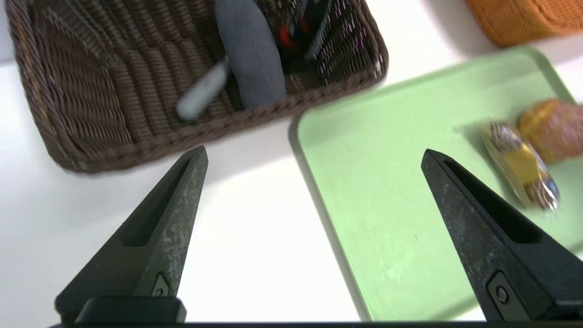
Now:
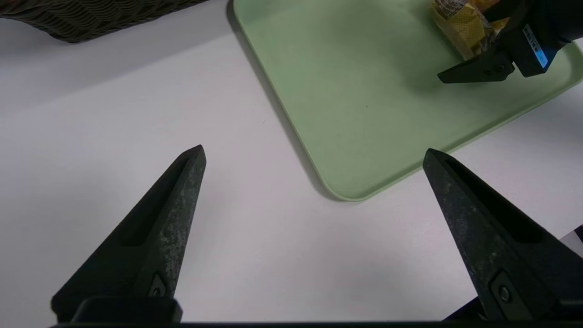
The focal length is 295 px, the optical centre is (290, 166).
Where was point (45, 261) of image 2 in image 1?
out of view
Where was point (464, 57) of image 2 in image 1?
[516, 191]
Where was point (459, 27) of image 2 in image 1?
[513, 163]
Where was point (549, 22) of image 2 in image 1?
out of view
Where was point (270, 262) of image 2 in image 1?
out of view
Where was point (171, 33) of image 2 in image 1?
[238, 153]
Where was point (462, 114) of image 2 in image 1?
hidden
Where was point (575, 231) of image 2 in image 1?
out of view
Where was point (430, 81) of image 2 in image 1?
hidden
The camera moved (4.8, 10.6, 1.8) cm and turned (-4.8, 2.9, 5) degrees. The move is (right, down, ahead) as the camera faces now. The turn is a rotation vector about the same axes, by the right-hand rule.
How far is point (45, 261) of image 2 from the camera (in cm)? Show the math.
Match in image 1: out of view, so can't triangulate
Depth ≈ 25.3 cm
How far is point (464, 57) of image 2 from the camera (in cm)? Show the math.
Match in image 1: (516, 191)
Lens distortion: small
With the camera's turn undone = (516, 191) rotated by (4.8, -2.9, -5) degrees = (493, 147)
Disparity in y = 147 − 57 = 90 px
Pixels from centre = 147 − 166 = -19 px
Depth = (focal length × move down − pixels from centre × move ahead) ÷ disparity = (295 × 10.6 − (-19) × 1.8) ÷ 90 = (3127 − (-34.2)) ÷ 90 = 3161.2 ÷ 90 = 35.1 cm
